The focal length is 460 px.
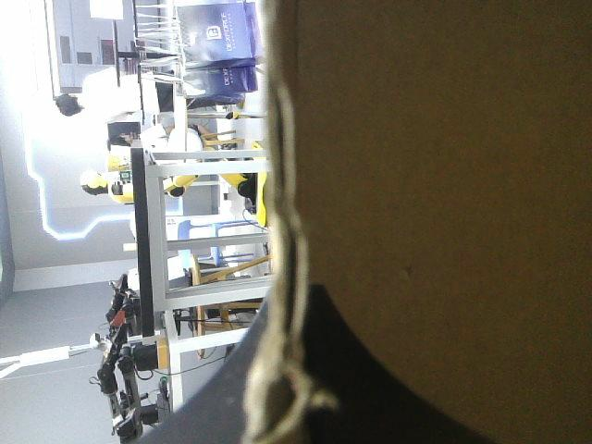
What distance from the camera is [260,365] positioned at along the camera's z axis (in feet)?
0.261

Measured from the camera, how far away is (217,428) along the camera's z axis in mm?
61

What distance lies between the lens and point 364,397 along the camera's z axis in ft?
0.226

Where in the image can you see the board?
[444,166]

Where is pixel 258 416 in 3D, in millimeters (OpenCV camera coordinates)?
(-5, 31, 65)

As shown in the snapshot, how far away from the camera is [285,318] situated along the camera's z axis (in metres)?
0.097

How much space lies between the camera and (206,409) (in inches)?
2.63

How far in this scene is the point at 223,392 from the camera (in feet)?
0.234

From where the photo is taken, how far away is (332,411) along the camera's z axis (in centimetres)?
6.6

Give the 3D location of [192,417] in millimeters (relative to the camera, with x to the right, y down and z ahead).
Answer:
(-14, 31, 65)

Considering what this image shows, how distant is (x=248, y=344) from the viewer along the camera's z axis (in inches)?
3.44
